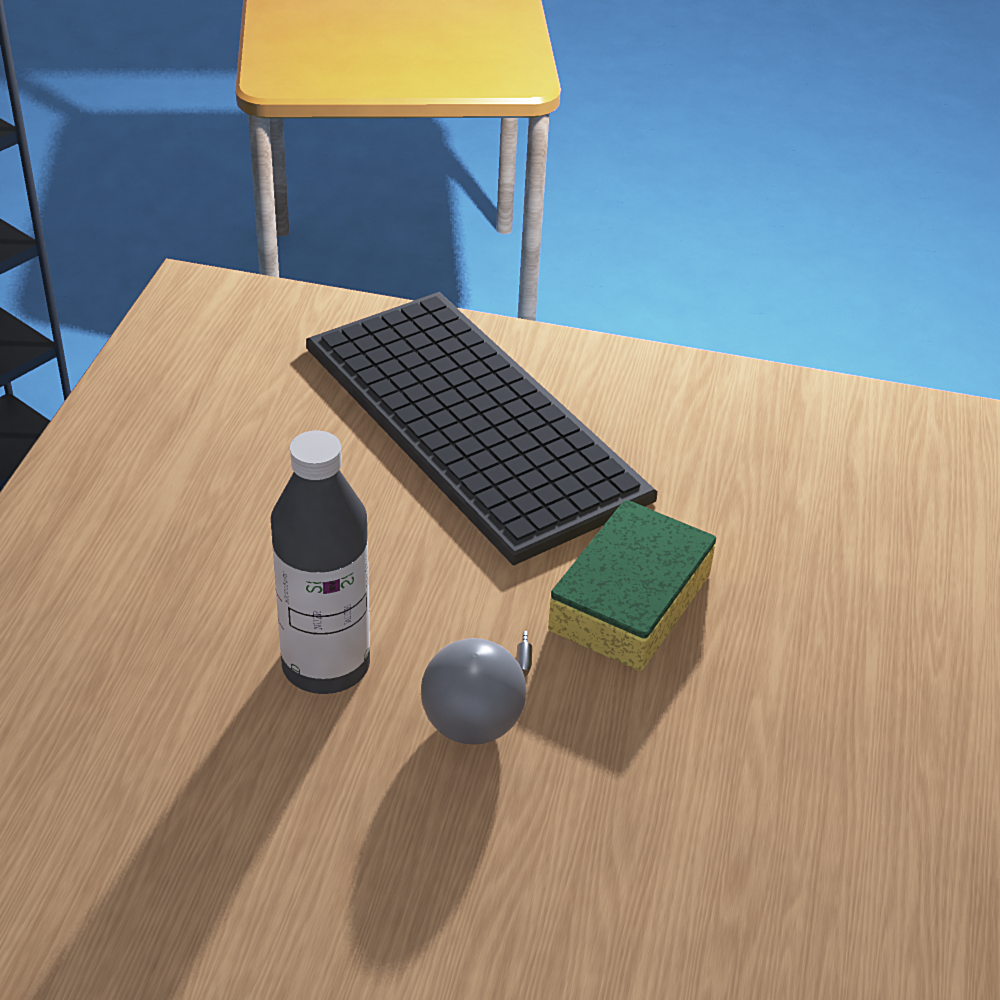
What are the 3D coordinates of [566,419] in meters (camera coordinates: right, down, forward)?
(0.052, -0.062, 1.253)

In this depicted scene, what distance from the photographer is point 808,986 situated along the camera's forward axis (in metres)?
0.91

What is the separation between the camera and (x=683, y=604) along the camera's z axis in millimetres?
1115

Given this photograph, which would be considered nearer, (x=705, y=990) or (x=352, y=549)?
(x=705, y=990)

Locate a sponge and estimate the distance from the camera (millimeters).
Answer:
(631, 584), 1091 millimeters

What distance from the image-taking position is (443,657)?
1005 millimetres

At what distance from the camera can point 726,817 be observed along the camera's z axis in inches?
39.26

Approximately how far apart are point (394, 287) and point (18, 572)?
5.137 feet

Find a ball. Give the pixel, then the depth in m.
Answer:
(473,691), 0.988 m

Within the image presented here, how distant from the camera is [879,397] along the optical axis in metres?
1.32

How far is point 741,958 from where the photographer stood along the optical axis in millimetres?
924

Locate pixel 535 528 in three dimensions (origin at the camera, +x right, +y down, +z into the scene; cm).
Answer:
(2.6, 2.1, 116.4)

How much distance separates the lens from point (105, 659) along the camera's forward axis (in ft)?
3.52

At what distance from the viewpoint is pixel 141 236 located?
2718 millimetres

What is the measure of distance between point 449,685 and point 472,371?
0.37m

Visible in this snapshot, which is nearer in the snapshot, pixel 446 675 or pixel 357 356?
pixel 446 675

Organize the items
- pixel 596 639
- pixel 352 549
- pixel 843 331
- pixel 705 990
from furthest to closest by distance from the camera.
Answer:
1. pixel 843 331
2. pixel 596 639
3. pixel 352 549
4. pixel 705 990

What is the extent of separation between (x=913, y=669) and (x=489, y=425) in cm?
36.7

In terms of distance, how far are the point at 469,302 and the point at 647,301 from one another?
0.29m
